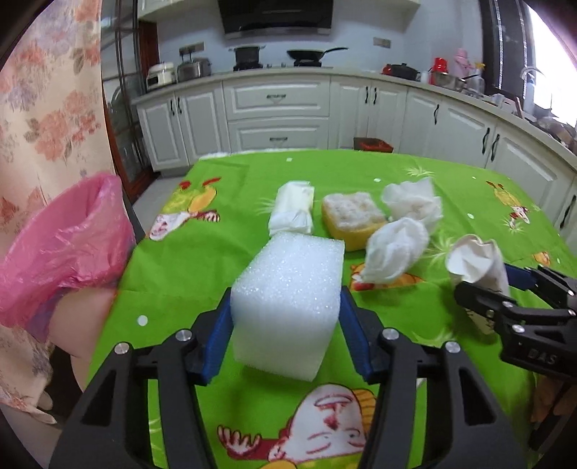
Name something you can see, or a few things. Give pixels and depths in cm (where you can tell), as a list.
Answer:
- folded white wrapper [293, 209]: 21.7 cm
- green tablecloth [216, 274]: 19.1 cm
- white foam block [288, 303]: 9.6 cm
- red-and-dark box [373, 144]: 139.0 cm
- floral curtain [43, 108]
- pink bag [61, 248]

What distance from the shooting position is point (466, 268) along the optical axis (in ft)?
0.413

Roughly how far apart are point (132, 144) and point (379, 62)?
2.376m

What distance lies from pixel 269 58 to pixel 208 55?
564 mm

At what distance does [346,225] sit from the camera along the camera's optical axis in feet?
0.622

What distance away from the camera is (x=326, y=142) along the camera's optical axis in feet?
5.007

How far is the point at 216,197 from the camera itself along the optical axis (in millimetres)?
287

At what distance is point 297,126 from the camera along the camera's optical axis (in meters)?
1.450

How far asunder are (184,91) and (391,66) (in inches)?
63.39

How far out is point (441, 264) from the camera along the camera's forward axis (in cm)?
18.3

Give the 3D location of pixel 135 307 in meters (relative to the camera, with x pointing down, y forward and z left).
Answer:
(0.063, 0.162, 0.139)

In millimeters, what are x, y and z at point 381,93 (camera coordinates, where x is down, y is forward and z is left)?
(-1021, 1234, -668)

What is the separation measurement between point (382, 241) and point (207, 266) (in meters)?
0.153

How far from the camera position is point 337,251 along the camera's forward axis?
0.144 meters

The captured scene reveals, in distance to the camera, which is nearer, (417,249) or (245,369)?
(245,369)

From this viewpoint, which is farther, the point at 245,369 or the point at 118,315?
the point at 118,315

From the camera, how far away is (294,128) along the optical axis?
1.462 m

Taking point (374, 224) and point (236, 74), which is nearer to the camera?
point (374, 224)
